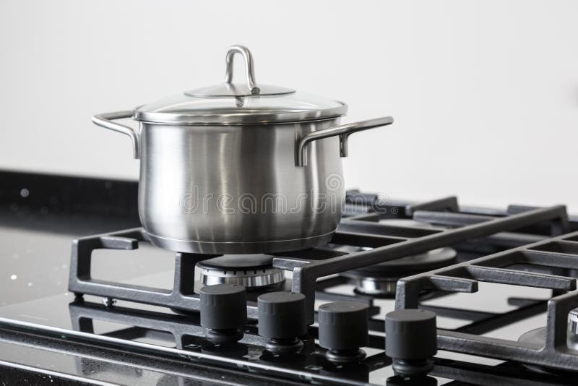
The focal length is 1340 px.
- So how long's the burner cap at (240, 271)? Tell me briefly.
- About 8 cm.
- How far does the burner at (399, 267) extend at its longest? Answer in a sentence.
- It measures roughly 11 cm.
- What is the true length of the glass lid at (239, 102), not its size in pixels? Tell me briefly.
- Estimated 20 cm.
- What does the stainless steel pot at (240, 167) measure across? Tell me briefly.
- Probably around 19 cm.
